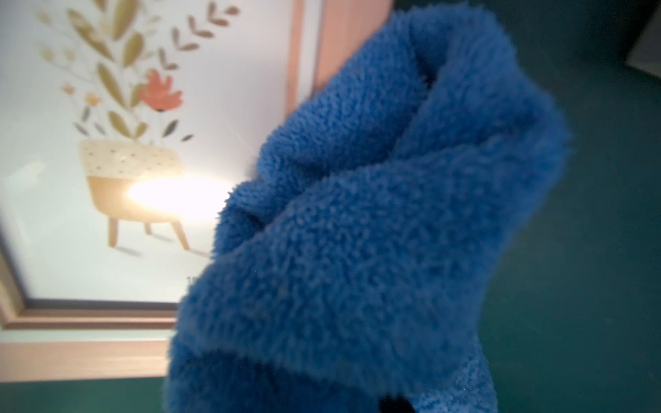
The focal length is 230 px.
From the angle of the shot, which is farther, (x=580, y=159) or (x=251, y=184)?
(x=580, y=159)

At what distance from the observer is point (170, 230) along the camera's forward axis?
0.305ft

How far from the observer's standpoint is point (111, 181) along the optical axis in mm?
83

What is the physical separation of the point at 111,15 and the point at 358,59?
7.1 centimetres

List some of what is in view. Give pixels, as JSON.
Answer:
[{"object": "cloth", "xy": [358, 233]}]

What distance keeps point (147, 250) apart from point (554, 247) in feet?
0.669

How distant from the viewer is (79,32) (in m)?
0.065

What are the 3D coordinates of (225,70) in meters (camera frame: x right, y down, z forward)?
(-0.032, -0.039, 0.072)

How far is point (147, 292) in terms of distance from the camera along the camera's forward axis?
0.103 meters

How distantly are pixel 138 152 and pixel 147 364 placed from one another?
0.104 metres

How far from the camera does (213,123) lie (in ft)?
0.257

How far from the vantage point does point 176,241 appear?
0.095 metres

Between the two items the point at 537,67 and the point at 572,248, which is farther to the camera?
the point at 572,248

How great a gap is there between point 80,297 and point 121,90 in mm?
86

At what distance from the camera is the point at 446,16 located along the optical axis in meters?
0.062

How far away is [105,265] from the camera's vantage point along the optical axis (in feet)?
0.312

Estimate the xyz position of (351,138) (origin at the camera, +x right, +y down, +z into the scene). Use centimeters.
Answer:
(0.7, -1.9, 7.1)
